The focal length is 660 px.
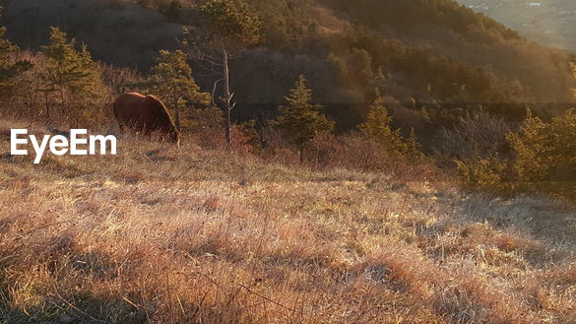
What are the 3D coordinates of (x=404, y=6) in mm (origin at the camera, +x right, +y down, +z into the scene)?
(11105, -15405, 67744)

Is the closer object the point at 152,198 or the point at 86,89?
the point at 152,198

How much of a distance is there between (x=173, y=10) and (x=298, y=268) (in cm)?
4047

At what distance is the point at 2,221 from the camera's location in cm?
490

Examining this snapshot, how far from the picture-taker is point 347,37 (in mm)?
49061

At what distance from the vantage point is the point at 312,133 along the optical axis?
2742cm

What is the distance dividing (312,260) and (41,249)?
8.69 ft

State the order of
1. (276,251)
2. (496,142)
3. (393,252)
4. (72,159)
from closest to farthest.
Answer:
(276,251)
(393,252)
(72,159)
(496,142)

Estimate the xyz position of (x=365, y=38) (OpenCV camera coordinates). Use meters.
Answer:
(5.56, -9.21, 50.75)

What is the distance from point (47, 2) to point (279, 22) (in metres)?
16.5

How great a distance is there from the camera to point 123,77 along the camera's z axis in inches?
1278

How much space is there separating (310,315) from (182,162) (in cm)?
1103

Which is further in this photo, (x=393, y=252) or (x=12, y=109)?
(x=12, y=109)

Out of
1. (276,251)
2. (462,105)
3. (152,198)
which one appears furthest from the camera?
(462,105)

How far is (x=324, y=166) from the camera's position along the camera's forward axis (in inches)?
796

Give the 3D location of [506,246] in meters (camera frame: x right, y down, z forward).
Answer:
(2.86, 1.12, 9.58)

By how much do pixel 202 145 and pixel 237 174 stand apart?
735 cm

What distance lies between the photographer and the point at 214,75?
36326mm

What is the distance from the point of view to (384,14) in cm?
6769

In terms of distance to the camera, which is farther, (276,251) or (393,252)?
(393,252)

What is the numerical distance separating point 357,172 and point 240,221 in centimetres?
1087

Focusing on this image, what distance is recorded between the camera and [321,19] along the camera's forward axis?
2380 inches

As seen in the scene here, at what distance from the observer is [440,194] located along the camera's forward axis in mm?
15946
